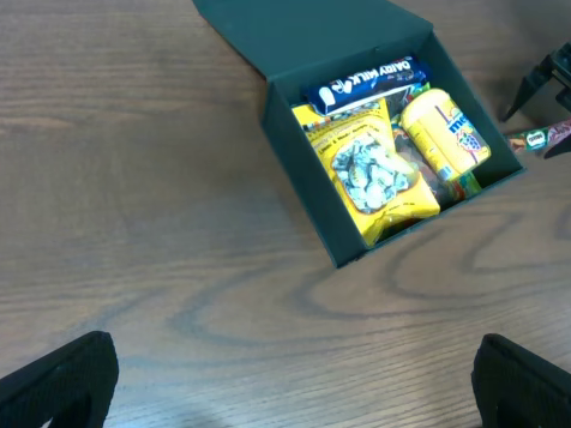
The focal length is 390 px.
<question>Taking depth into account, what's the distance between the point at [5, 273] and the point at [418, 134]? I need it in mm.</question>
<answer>The 3D distance between the point at [5, 273] and the point at [418, 134] comes to 414 millimetres.</answer>
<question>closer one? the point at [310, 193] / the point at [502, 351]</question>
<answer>Between the point at [502, 351] and the point at [310, 193], the nearer to the camera turns out to be the point at [502, 351].</answer>
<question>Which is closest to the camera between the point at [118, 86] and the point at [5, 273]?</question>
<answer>Out of the point at [118, 86] and the point at [5, 273], closest to the camera is the point at [5, 273].</answer>
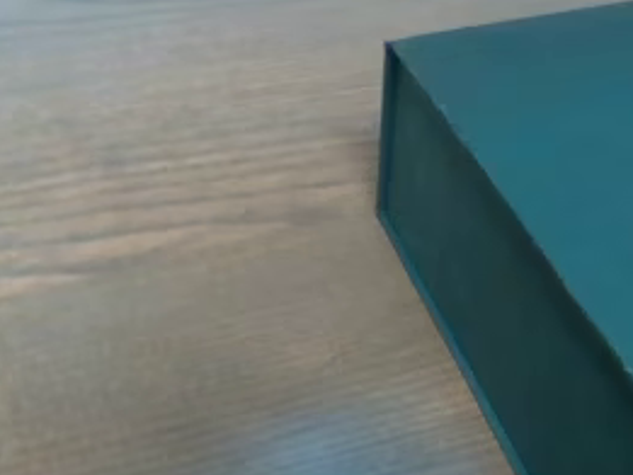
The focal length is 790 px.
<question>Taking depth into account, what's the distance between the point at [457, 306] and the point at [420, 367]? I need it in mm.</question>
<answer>The 3D distance between the point at [457, 306] and the point at [420, 367] comes to 26 millimetres.</answer>
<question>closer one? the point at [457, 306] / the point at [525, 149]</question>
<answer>Between the point at [525, 149] and the point at [457, 306], the nearer to the camera turns out to be the point at [525, 149].</answer>
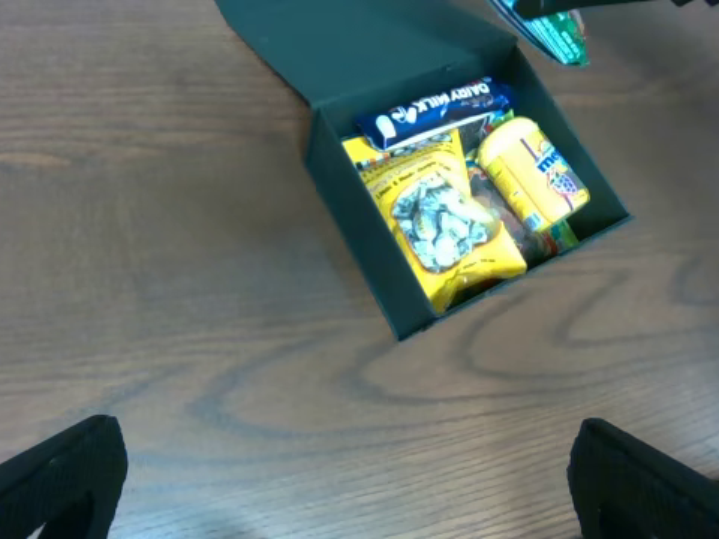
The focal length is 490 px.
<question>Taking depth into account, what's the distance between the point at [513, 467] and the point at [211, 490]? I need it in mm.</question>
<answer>The 3D distance between the point at [513, 467] and the point at [211, 490] comes to 233 millimetres.</answer>
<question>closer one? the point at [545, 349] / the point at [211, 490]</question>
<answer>Between the point at [211, 490] and the point at [545, 349], the nearer to the camera turns out to be the point at [211, 490].</answer>
